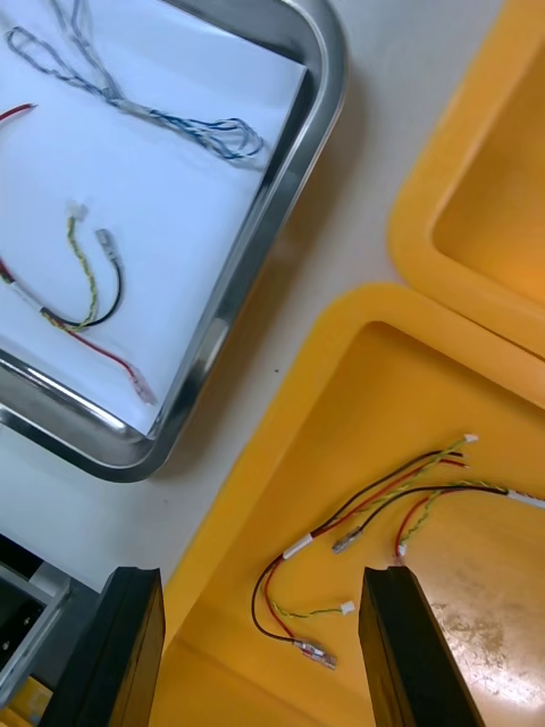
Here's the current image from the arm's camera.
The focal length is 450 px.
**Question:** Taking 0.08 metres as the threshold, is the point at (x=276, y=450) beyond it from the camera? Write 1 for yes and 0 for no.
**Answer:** 1

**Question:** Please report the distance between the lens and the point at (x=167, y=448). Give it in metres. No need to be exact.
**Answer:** 0.24 metres.

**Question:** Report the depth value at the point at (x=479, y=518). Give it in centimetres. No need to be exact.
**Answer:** 25 centimetres.

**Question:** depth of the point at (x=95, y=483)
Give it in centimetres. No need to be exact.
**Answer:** 30 centimetres.

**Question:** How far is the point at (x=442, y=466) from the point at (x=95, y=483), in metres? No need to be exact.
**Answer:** 0.22 metres.

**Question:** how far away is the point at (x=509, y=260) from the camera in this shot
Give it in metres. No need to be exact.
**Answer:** 0.21 metres.

